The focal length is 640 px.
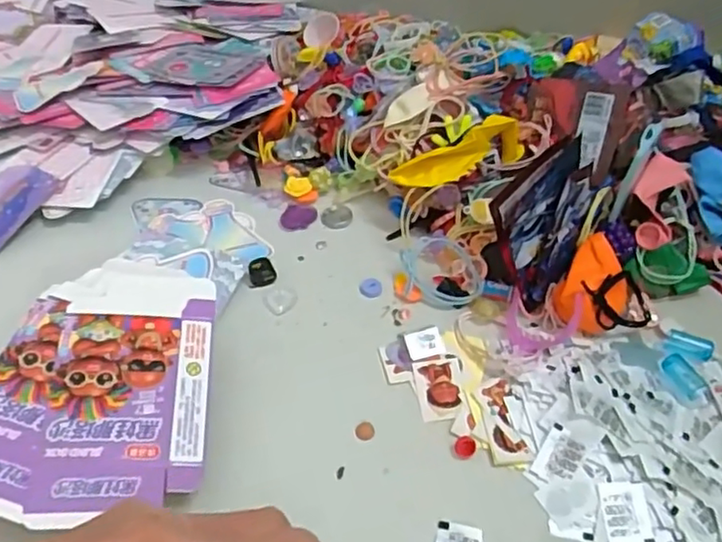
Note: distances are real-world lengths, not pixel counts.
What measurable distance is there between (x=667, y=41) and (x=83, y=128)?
47.8 centimetres

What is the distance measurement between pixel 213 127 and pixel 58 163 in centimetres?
13.0

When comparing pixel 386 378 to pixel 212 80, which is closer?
pixel 386 378

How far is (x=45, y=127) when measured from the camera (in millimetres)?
542

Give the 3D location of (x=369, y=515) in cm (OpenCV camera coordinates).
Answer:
(0.5, 13.4, 34.9)

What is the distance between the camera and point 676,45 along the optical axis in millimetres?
493

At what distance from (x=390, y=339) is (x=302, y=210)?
0.462 ft

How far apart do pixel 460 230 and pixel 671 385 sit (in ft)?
0.572

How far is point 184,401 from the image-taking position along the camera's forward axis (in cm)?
36.1

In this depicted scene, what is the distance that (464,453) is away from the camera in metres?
0.372

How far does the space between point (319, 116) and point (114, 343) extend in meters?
0.270

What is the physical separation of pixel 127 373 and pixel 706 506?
0.328m

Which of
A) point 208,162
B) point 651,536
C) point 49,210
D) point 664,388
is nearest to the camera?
point 651,536

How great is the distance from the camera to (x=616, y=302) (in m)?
0.414

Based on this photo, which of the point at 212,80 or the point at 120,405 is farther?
the point at 212,80

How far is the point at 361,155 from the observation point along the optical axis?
52.0 centimetres

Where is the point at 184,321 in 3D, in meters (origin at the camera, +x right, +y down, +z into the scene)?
(-0.107, 0.031, 0.386)

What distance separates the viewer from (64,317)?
374 millimetres

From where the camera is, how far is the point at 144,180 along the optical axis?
1.771 ft

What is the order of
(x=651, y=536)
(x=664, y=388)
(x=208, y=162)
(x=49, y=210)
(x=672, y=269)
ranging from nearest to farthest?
(x=651, y=536) → (x=664, y=388) → (x=672, y=269) → (x=49, y=210) → (x=208, y=162)

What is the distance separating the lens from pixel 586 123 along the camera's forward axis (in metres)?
0.472

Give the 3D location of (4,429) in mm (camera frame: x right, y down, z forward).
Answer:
(-188, 84, 336)

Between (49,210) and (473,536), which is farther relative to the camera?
(49,210)
